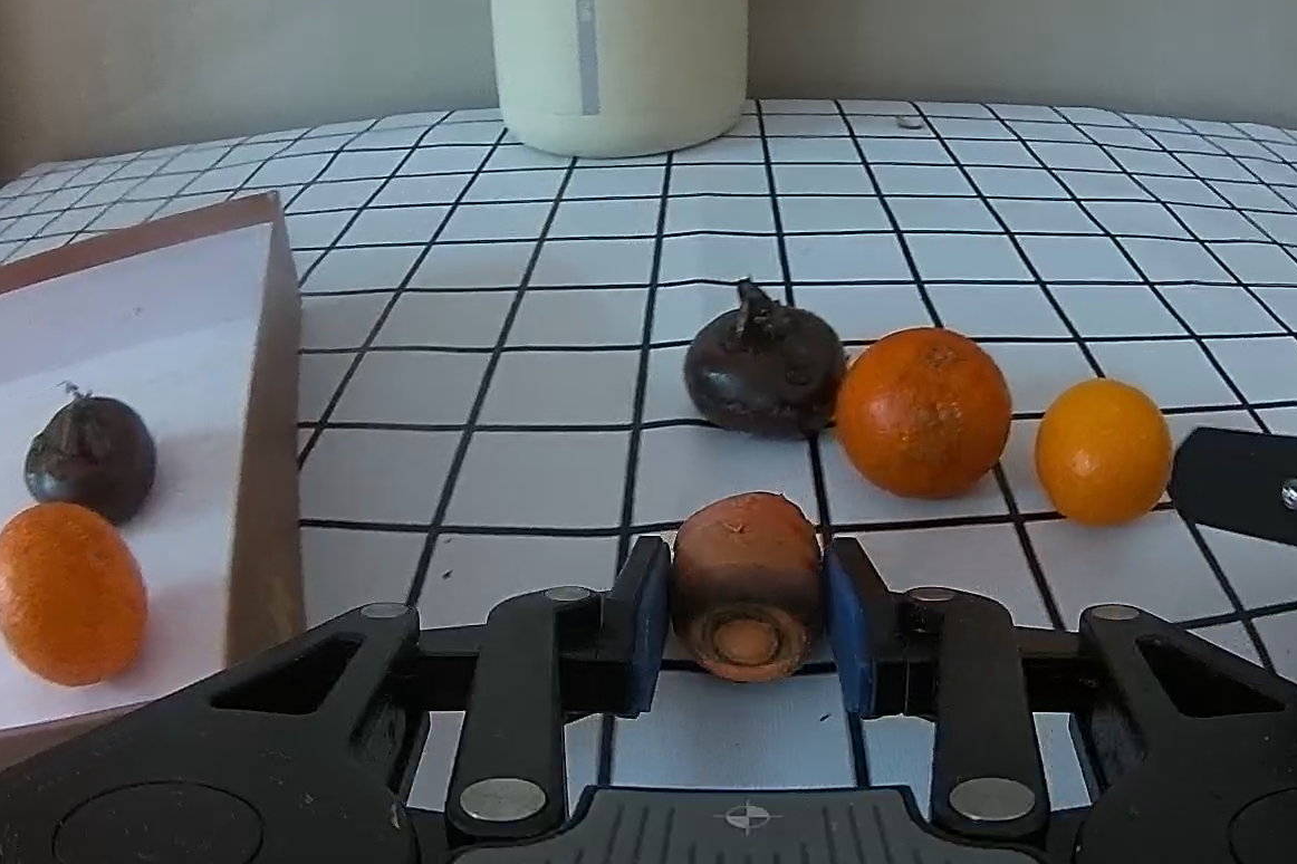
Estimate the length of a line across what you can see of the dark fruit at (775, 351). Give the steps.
True span ≈ 3.6 cm
Endpoints: (735, 430), (798, 308)
Span in the image = sqrt((798 - 735)^2 + (430 - 308)^2) = 137 px
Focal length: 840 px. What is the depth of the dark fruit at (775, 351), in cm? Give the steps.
Distance from the camera = focal length * true span / span in the image = 840 * 3.6 / 137 = 22.1 cm
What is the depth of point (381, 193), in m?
0.37
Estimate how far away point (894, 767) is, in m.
0.14
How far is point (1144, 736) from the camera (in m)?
0.07
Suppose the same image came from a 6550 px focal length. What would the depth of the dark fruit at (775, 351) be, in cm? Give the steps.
Distance from the camera = focal length * true span / span in the image = 6550 * 3.6 / 137 = 172.1 cm
